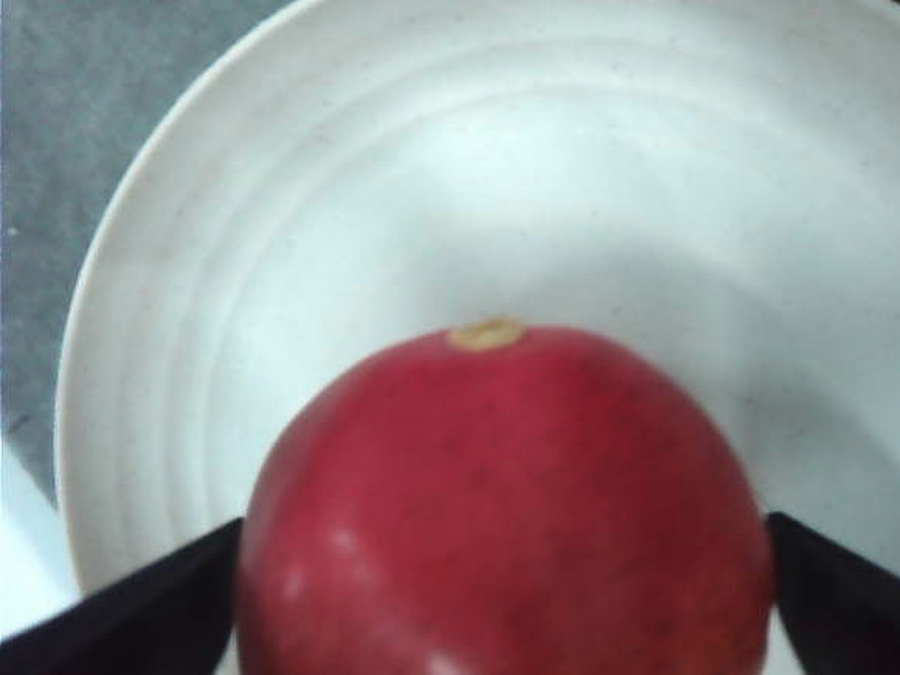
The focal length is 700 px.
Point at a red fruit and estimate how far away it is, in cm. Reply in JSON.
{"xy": [505, 546], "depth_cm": 7.6}
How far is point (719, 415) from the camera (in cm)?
13.4
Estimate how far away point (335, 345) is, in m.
0.15
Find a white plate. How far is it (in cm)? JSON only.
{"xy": [736, 186], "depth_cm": 12.7}
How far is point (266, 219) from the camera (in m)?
0.15
